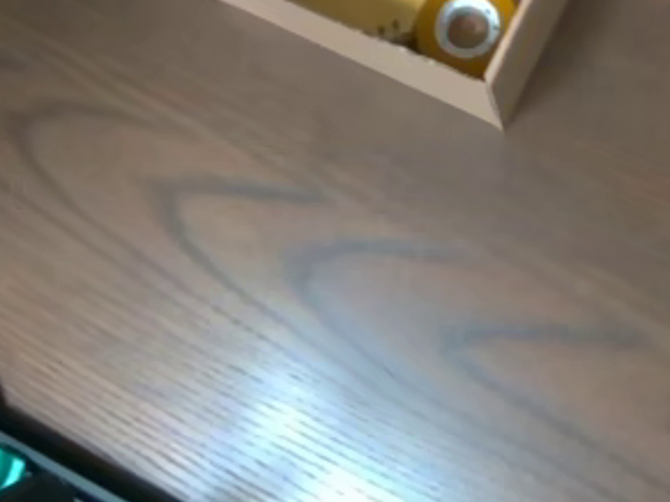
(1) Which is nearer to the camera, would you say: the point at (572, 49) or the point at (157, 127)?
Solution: The point at (572, 49)
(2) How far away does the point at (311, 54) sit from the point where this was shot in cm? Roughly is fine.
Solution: Approx. 45 centimetres
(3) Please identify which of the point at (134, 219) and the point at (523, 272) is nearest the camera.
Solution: The point at (523, 272)
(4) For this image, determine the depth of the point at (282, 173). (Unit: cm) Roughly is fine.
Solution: Approx. 45 centimetres
